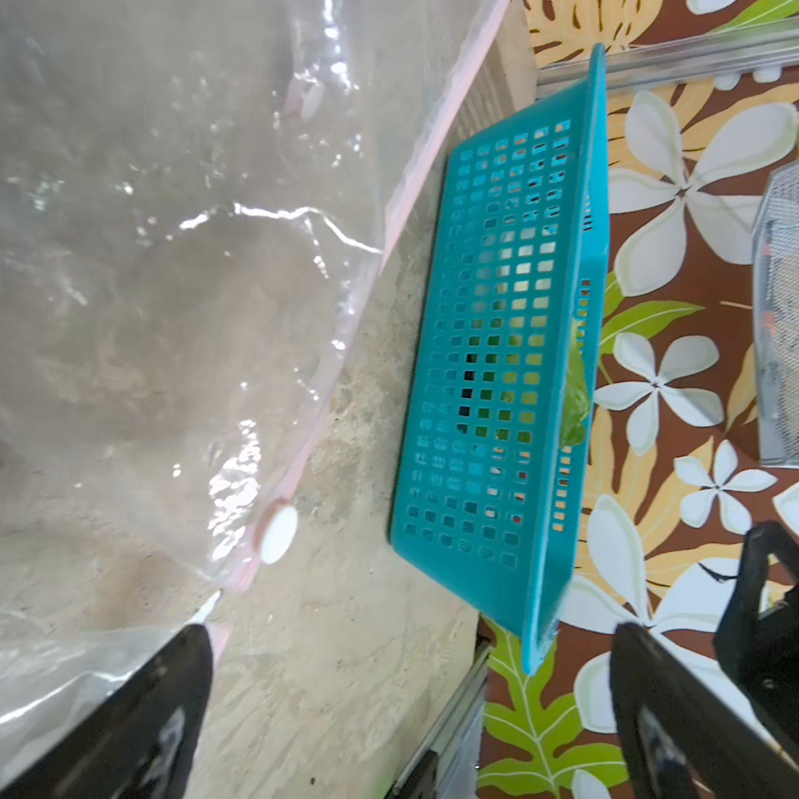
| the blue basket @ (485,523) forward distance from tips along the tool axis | 133 mm |
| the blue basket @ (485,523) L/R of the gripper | right |
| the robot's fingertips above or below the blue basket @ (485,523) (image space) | below |
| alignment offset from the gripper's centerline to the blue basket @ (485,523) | 38 mm to the right, 87 mm down |
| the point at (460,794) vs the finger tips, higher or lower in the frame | lower |
